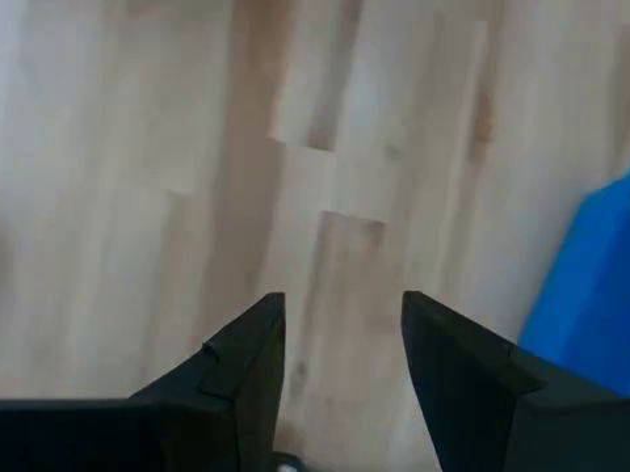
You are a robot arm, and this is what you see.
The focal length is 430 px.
[INFO] depth excess of point (x=628, y=134) over point (x=273, y=333) (centimetres): 22
[INFO] point (x=168, y=224) distance to camera (centimetres): 28
[INFO] distance from camera to point (x=187, y=219) (centimetres): 28
[INFO] depth to point (x=404, y=209) (centimetres): 29
[INFO] point (x=628, y=134) → point (x=273, y=333) length (centimetres): 33
[INFO] point (x=343, y=258) z-depth (centimetres): 29
[INFO] Distance (point (x=404, y=209), point (x=187, y=219)) (centimetres): 15
